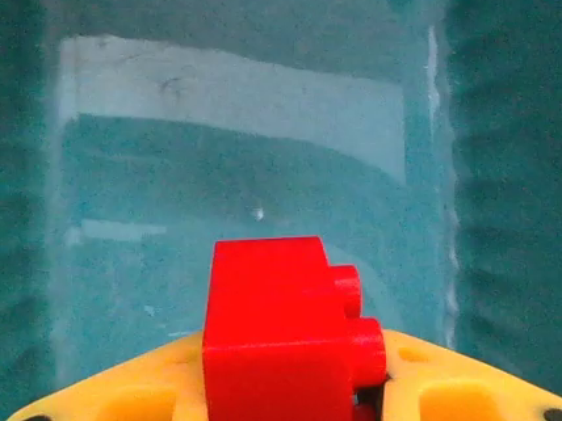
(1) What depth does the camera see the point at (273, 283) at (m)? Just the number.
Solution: 0.083
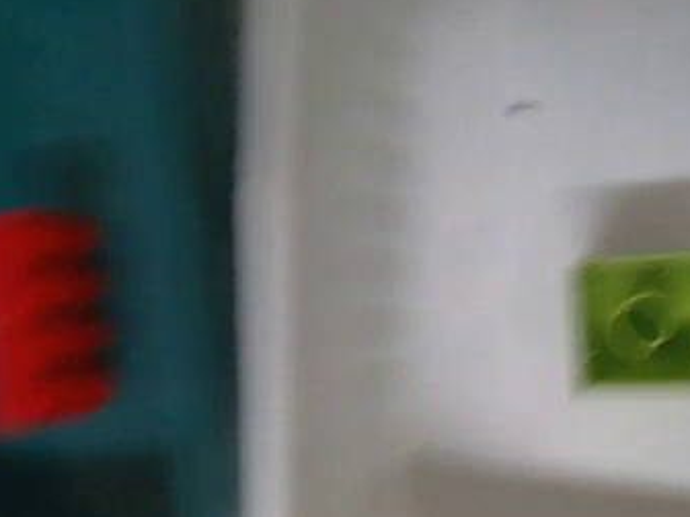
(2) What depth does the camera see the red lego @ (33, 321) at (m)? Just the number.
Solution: 0.253
